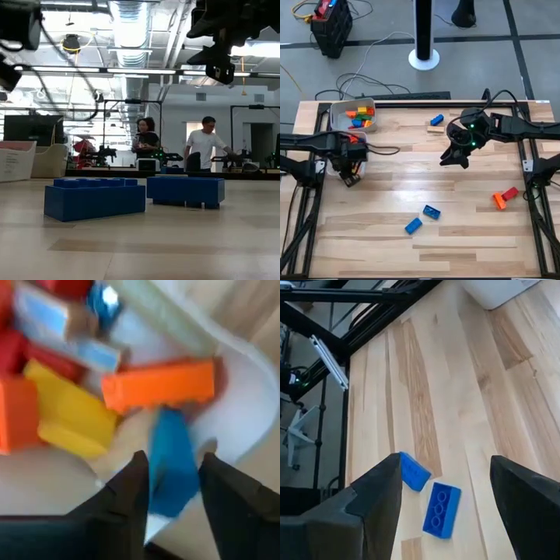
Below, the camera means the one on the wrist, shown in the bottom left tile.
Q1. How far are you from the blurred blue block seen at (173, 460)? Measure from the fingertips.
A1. 6 mm

